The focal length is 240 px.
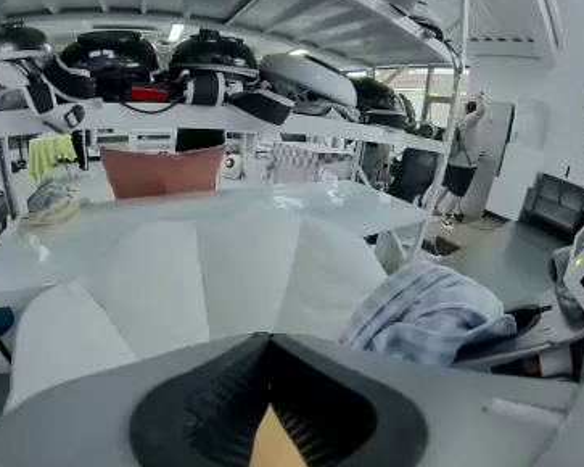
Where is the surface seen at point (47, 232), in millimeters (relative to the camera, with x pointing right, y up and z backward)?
(-848, -10, -610)

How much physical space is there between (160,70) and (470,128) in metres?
3.381

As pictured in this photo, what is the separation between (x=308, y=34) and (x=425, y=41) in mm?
519

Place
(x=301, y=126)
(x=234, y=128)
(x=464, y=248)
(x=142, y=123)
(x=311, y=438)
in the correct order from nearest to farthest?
(x=311, y=438), (x=142, y=123), (x=234, y=128), (x=301, y=126), (x=464, y=248)

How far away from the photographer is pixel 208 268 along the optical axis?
48.9cm

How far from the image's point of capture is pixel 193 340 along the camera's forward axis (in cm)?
46.4

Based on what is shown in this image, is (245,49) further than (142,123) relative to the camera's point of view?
Yes

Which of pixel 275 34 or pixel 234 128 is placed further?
pixel 275 34

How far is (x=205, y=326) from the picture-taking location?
1.591ft

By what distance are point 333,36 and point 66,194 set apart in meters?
1.314

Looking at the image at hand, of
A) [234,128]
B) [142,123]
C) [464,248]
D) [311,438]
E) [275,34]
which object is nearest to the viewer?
[311,438]

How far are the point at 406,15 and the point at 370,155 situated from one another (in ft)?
3.757

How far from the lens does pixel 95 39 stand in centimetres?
36.3

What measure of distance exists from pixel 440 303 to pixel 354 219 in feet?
2.955

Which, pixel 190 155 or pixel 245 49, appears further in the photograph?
pixel 190 155

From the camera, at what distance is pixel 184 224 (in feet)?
1.621

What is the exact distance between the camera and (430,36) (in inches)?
27.05

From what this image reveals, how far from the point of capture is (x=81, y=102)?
1.044 ft

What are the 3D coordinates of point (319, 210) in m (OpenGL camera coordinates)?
(0.124, 0.104, -1.090)

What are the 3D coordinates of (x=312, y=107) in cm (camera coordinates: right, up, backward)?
(7.1, 39.0, -70.1)

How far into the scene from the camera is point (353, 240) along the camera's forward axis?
0.601 metres

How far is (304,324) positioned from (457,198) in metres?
3.261

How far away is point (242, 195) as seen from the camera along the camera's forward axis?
1141 mm
